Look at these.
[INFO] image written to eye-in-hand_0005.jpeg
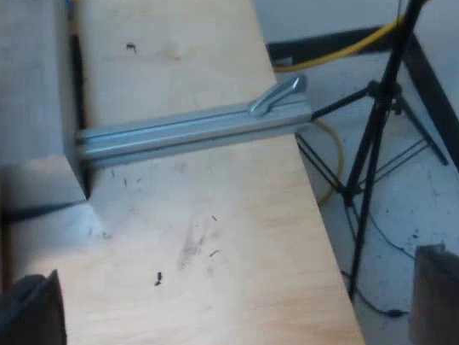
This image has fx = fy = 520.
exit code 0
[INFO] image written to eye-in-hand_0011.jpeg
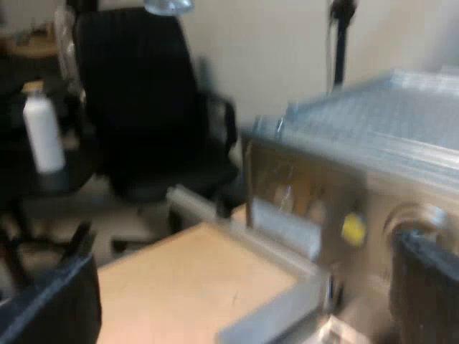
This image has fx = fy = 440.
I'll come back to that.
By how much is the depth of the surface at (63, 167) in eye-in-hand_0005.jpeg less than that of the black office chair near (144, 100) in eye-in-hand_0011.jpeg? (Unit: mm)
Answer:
1315 mm
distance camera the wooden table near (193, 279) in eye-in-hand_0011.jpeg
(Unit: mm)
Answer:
681 mm
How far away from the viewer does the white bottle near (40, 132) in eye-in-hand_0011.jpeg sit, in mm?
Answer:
1247 mm
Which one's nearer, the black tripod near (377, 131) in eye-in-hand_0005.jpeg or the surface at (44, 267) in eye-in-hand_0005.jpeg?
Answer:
the surface at (44, 267) in eye-in-hand_0005.jpeg
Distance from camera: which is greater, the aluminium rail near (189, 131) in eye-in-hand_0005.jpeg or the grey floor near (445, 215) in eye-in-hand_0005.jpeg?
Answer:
the grey floor
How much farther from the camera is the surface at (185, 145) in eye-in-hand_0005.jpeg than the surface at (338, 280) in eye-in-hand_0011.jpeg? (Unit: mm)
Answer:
232 mm
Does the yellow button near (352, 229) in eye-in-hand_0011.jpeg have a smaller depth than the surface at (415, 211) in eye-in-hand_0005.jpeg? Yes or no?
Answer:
yes
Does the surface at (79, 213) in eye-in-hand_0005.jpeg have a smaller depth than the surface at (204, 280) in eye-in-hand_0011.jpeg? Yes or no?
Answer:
yes
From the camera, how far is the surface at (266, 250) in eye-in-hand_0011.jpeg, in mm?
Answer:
700 mm
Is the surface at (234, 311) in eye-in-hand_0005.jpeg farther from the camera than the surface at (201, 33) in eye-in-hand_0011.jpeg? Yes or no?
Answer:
no
